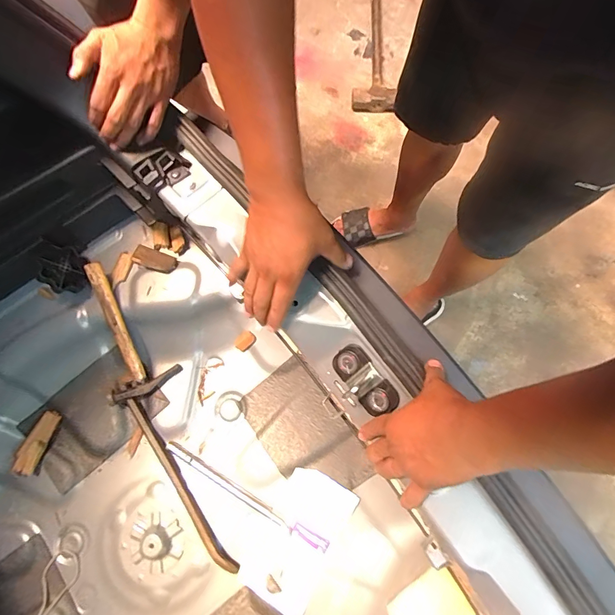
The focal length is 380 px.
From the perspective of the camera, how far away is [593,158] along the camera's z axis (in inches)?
19.26

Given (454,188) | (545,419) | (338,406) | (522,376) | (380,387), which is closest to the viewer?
(545,419)

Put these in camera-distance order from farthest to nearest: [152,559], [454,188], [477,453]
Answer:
[454,188] → [152,559] → [477,453]

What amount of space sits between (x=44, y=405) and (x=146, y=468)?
21.0 cm

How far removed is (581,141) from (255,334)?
553 millimetres

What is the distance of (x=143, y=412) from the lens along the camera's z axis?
673mm

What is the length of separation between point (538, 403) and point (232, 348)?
0.502 m

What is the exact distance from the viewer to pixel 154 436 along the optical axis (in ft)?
2.170

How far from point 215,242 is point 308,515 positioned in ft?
1.492

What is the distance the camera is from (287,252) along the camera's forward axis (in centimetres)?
44.2

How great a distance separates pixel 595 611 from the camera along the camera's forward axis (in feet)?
1.275

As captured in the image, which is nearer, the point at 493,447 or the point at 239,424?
the point at 493,447

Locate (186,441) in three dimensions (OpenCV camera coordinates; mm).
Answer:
(-209, 232, 660)

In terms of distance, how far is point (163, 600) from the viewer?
0.592 meters

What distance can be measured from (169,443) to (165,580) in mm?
201

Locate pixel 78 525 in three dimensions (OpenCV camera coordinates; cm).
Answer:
(-37.8, 36.1, 63.1)

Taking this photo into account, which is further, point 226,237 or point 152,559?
point 152,559

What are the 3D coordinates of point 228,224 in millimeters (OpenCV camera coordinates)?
(-112, -118, 543)

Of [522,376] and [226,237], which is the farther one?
[522,376]

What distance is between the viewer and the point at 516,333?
111.0 centimetres

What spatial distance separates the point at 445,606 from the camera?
505mm

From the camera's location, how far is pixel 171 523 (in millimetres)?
612

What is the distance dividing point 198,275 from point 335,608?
559 millimetres
